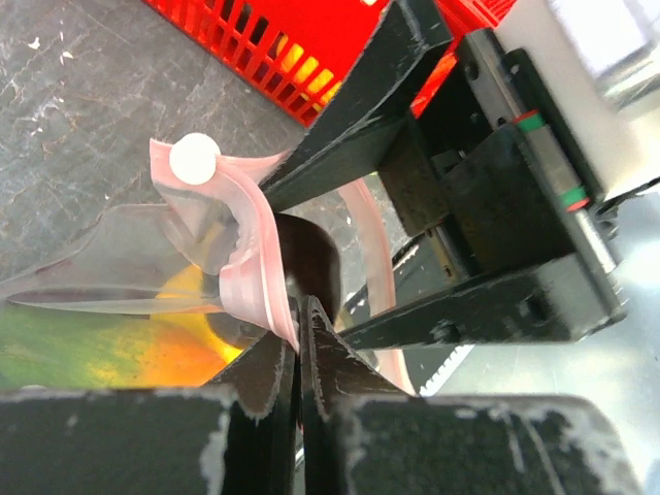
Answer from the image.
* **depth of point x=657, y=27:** 72mm
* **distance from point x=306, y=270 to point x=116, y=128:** 282mm
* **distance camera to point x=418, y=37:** 128mm
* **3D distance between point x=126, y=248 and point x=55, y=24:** 203mm
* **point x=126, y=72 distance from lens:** 386mm
